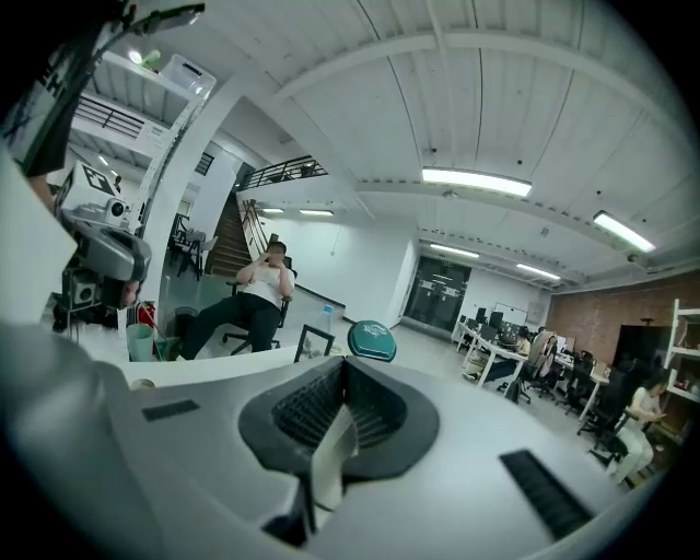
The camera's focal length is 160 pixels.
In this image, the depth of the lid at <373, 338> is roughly 0.27 m.
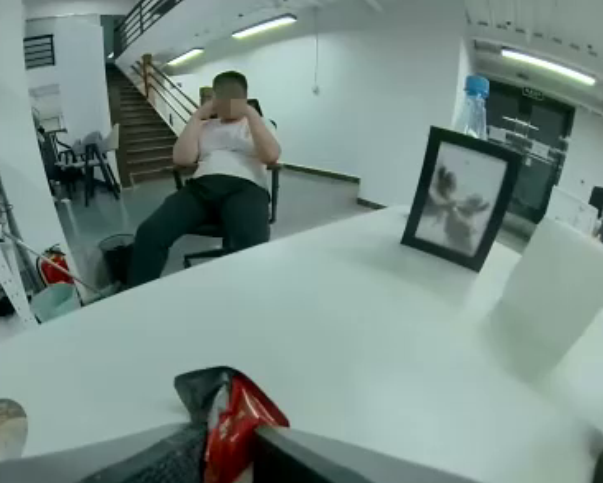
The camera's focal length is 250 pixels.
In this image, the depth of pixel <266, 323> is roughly 0.17 m.
